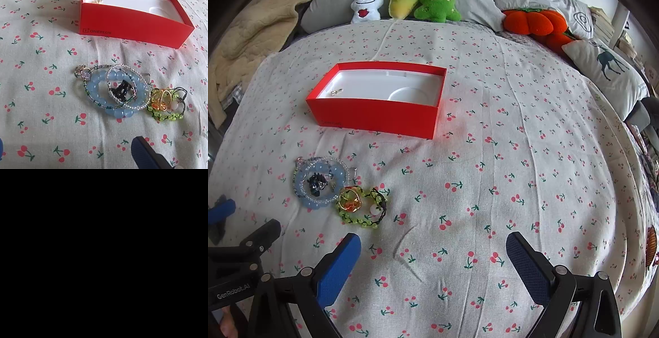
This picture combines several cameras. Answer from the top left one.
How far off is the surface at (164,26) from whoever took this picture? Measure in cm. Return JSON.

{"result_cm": 20.1}

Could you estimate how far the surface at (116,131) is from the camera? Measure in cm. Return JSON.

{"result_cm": 15.7}

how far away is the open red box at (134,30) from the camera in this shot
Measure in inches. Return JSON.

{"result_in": 8.3}

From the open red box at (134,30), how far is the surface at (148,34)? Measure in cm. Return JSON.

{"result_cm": 2.4}

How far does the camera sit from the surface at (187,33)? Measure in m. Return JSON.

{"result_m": 0.210}

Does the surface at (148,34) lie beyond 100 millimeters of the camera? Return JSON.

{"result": true}

